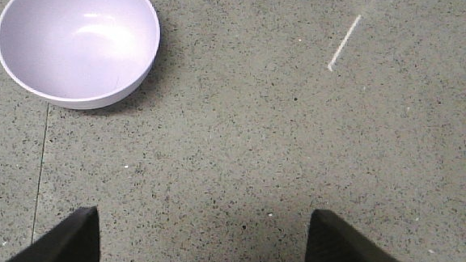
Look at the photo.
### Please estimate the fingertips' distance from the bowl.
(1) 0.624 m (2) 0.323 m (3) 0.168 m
2

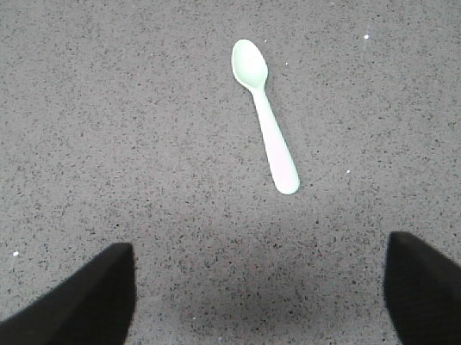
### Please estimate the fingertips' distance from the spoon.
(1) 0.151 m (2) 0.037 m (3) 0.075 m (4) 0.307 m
4

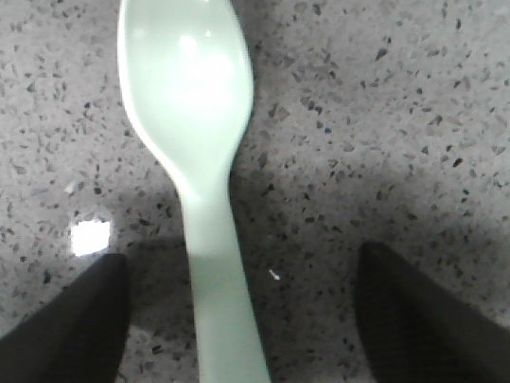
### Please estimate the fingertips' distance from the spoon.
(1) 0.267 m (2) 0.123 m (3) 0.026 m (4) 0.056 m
4

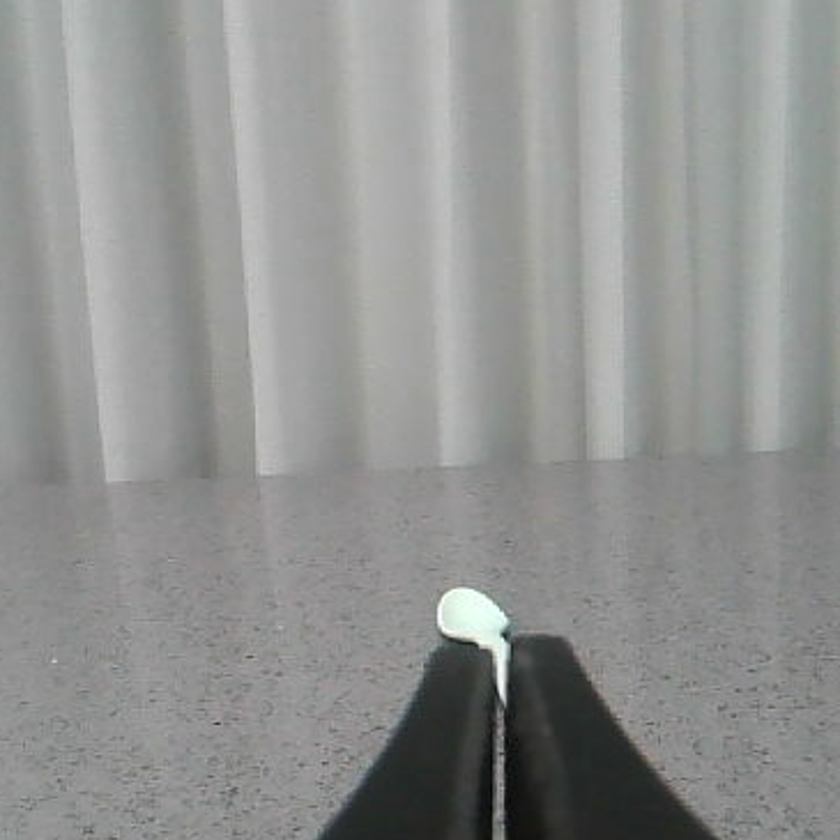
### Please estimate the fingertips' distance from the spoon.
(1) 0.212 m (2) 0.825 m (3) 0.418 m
3

